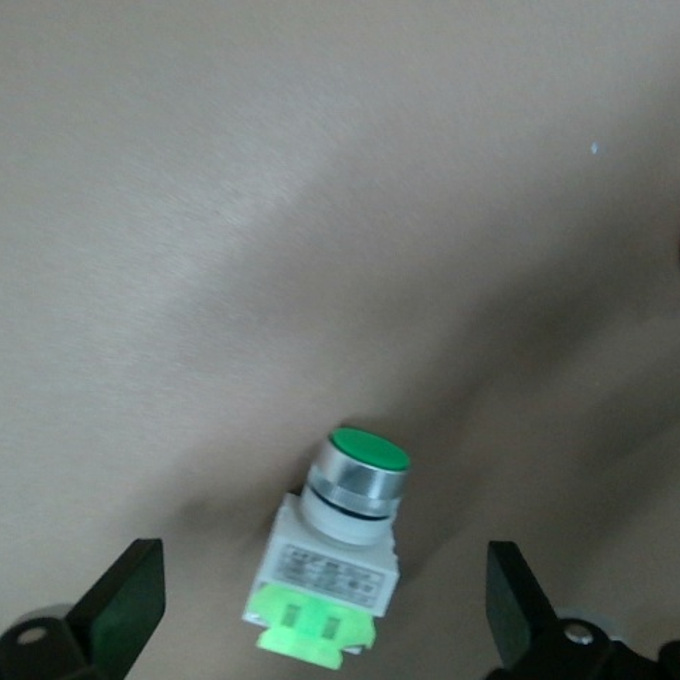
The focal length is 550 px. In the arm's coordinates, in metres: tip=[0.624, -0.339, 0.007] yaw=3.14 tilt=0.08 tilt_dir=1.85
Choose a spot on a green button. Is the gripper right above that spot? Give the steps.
Green button: pixel (333, 563)
Going straight down, the gripper lands at: (326, 553)
Offset right in the image ≈ 0.003 m
Offset up in the image ≈ 0.002 m
Image right, in the arm's axes = (cos(yaw), sin(yaw)) = (cos(3.14), sin(3.14)) = (-1.000, 0.002)
Image up, in the arm's axes = (-sin(yaw), cos(yaw)) = (-0.002, -1.000)
Move = offset right × image right + offset up × image up = 0.003 × (-1.000, 0.002) + 0.002 × (-0.002, -1.000) = (-0.003, -0.002) m
Goal = tip + move = (0.624, -0.339) + (-0.003, -0.002) = (0.621, -0.341) m
Distance to move = √((-0.003)² + (-0.002)²) = 0.004 m
Lined up (within 0.02 m)? 0.004 < 0.02, so yes
